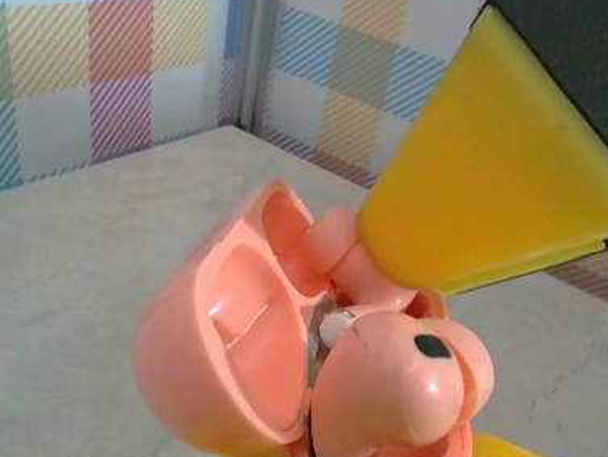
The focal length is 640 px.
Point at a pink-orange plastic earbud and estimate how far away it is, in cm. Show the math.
Pixel: (399, 381)
Opposite edges: (350, 325), (425, 446)
Apparent span = √((425 − 350)² + (446 − 325)²) = 142 px
Actual span ≈ 1.6 cm
Distance from the camera = focal length × actual span ÷ apparent span = 640 × 1.6 ÷ 142 = 7.2 cm
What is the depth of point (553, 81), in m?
0.08
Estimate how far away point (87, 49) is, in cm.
66.2
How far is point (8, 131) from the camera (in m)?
0.62
